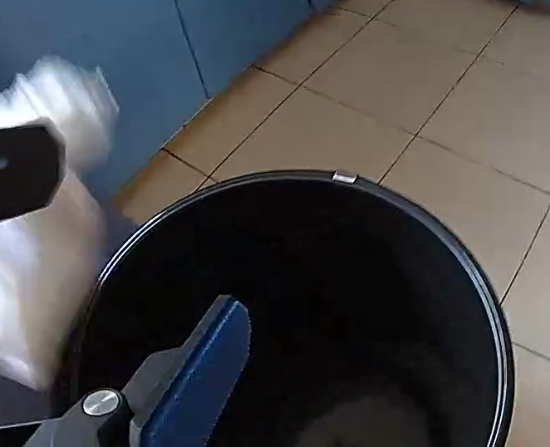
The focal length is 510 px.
Input: Could you estimate how far the spot at pixel <478, 345> is from the camera (inches)?
Output: ~9.4 inches
Input: In this picture, how far from the camera is the spot at pixel <297, 289> (inches)?
Output: ~14.8 inches
Input: Please compute the straight-line distance between the spot at pixel <354, 367> and the spot at pixel <474, 41>. [inches]
Output: ~37.8 inches
Input: Can you tell if the spot at pixel <354, 367> is closer to the camera than the spot at pixel <339, 106>? (Y/N)
Output: Y
